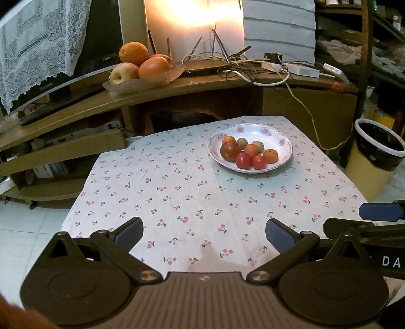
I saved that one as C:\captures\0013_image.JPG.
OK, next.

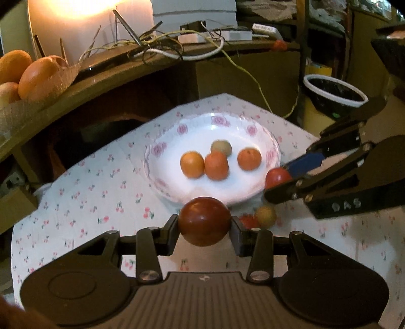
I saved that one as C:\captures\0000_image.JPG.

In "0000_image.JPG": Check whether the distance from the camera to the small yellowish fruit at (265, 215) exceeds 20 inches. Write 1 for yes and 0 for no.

0

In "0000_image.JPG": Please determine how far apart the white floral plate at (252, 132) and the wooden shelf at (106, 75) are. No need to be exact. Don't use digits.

eleven inches

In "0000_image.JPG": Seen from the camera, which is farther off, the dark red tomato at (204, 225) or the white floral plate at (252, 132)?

the white floral plate

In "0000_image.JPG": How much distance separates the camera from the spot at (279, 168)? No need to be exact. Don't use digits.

seven inches

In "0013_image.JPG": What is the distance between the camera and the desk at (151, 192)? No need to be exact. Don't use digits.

fourteen inches

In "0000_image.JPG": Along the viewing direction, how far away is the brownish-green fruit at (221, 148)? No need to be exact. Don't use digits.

ten inches

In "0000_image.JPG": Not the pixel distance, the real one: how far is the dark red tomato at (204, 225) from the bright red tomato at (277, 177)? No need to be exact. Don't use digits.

three inches

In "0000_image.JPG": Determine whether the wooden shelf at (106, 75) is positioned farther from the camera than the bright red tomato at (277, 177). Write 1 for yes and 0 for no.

1

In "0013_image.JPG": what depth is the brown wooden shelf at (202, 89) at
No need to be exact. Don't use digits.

eighteen inches

